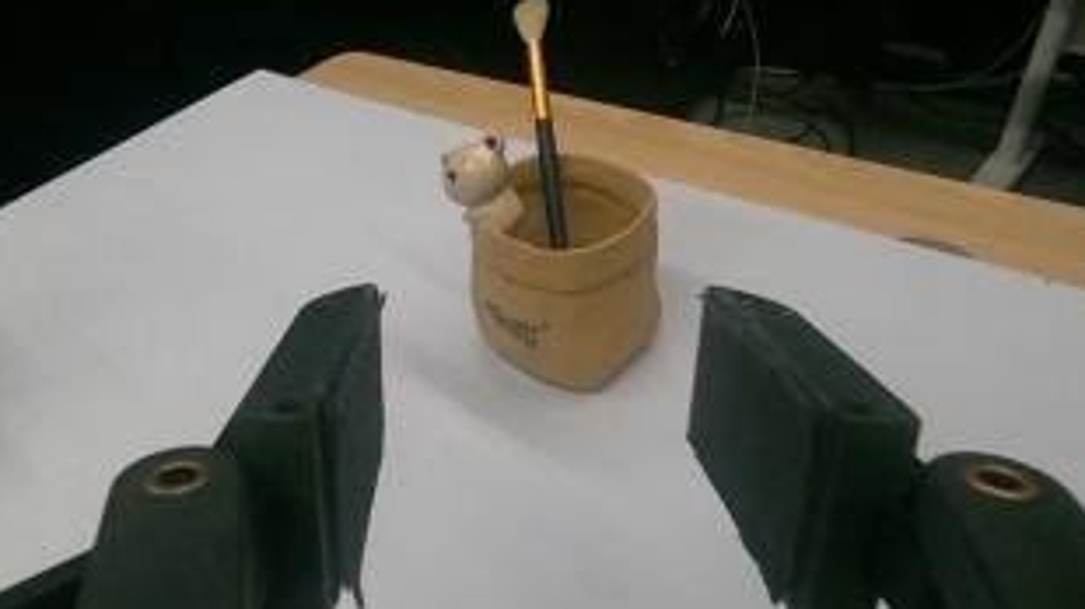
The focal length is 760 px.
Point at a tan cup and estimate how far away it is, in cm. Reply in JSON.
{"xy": [565, 306], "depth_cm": 29.9}
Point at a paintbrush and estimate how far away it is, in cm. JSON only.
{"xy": [530, 15], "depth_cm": 33.1}
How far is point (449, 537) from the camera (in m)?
0.291
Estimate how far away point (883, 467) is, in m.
0.072
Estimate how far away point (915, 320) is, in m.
0.334
